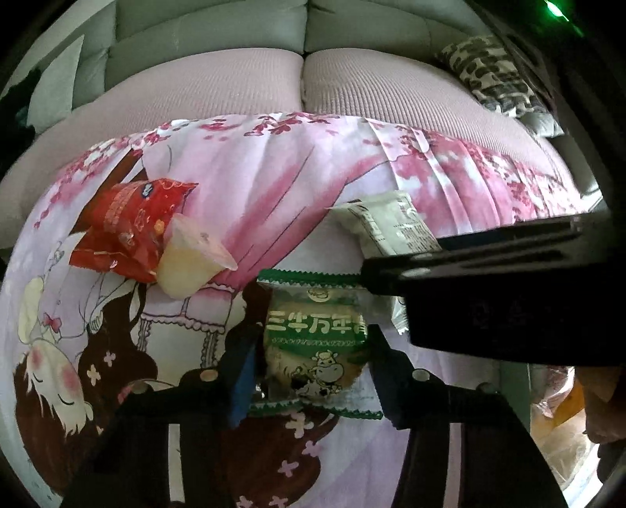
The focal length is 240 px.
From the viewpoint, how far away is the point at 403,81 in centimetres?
32.7

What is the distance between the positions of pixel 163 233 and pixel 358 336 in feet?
0.374

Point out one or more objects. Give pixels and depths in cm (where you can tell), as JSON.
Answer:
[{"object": "pink cartoon-print cloth", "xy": [274, 176], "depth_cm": 17.2}, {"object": "red snack bag", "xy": [125, 231], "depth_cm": 9.4}, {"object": "jelly cup", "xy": [191, 258], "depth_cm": 10.9}, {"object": "green cow-print snack packet", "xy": [314, 348], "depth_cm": 10.1}, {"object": "leopard-print cushion", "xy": [492, 74]}]

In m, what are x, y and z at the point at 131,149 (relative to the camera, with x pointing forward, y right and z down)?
(0.185, -0.200, -0.132)

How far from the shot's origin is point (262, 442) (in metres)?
0.096

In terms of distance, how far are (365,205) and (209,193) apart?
0.111 metres

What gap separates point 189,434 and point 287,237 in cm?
12.3

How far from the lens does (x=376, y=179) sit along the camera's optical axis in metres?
0.179

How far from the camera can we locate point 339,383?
9.8 centimetres

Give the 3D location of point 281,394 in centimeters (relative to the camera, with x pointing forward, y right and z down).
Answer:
(9.8, -1.4, 5.7)

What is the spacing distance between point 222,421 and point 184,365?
0.210 feet

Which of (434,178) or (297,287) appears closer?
(297,287)

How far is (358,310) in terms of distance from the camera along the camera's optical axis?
11.4cm

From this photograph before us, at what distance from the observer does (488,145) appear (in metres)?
0.261

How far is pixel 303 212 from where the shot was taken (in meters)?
0.160

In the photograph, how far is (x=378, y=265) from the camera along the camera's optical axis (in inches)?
4.37

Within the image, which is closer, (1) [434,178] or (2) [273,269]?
(2) [273,269]

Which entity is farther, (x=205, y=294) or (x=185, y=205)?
(x=185, y=205)
